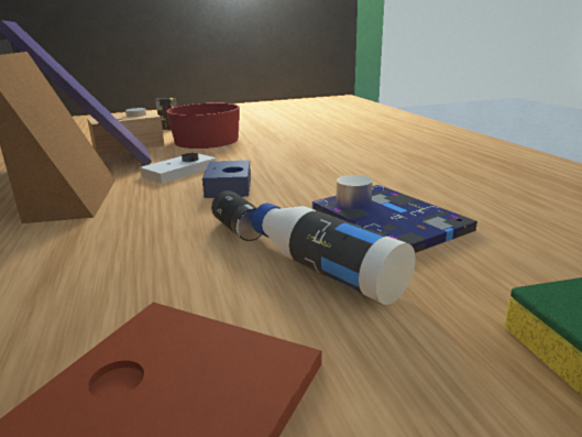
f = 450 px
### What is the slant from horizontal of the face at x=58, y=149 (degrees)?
66

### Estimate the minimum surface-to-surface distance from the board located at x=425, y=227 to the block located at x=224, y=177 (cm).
8.9

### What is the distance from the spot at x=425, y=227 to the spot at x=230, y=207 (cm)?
18.4

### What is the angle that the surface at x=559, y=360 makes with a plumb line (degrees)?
0

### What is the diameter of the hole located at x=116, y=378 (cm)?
3.0

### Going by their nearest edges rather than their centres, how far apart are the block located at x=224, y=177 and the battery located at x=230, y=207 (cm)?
6.3

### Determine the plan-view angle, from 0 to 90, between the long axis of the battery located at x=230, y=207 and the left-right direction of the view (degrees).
58

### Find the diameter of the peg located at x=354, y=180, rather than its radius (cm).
3.8

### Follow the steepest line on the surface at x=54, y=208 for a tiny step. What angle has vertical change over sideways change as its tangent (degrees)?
90

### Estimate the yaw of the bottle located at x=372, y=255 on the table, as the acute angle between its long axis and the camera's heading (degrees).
42

